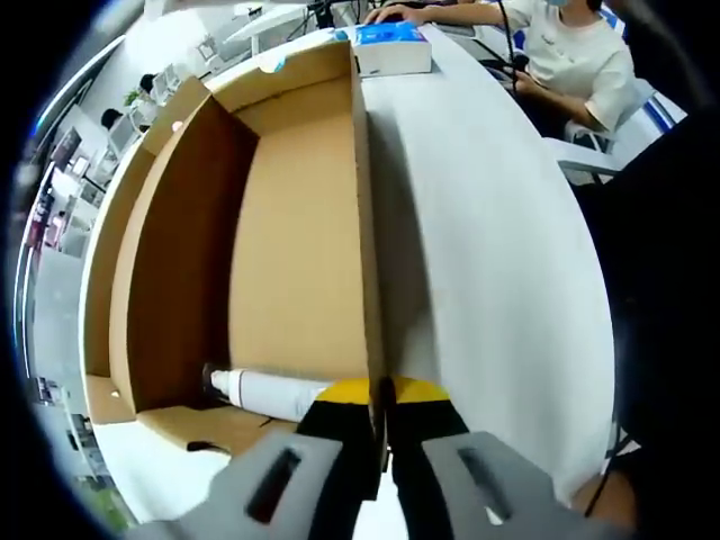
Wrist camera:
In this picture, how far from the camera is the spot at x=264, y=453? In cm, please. 4.5 cm.
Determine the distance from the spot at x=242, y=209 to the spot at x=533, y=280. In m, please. 0.262 m.
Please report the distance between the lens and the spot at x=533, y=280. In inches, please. 6.0 in.
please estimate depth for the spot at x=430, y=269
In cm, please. 16.5 cm.
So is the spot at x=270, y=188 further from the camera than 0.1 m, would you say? Yes.
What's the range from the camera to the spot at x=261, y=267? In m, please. 0.179 m.
